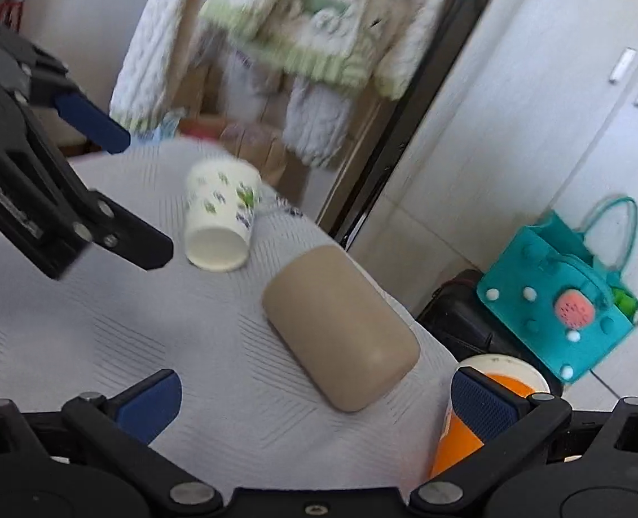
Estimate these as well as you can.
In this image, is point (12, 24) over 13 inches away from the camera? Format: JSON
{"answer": true}
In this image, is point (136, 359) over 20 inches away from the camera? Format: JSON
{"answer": false}
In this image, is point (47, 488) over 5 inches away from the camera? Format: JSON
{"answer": false}
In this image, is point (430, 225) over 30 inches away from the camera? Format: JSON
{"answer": true}
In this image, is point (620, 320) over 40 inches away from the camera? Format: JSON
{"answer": false}
